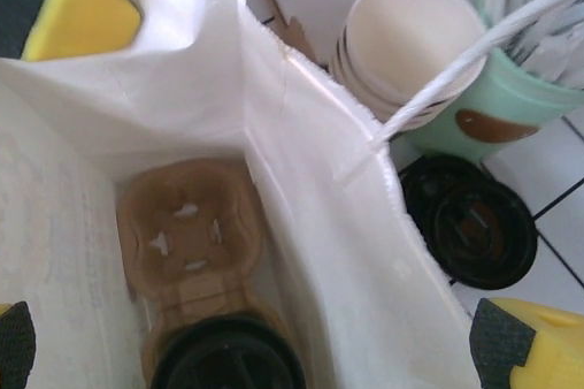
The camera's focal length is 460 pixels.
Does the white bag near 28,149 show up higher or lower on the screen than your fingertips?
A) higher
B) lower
A) higher
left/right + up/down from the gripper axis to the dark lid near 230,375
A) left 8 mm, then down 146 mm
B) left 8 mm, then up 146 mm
A) left 8 mm, then down 146 mm
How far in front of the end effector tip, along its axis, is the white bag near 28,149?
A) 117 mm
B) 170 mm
A) 117 mm
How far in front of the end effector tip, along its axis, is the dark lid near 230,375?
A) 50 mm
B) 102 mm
B) 102 mm
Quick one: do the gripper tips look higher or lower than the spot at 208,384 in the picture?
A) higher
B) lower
A) higher
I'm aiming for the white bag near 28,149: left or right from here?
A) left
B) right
A) left
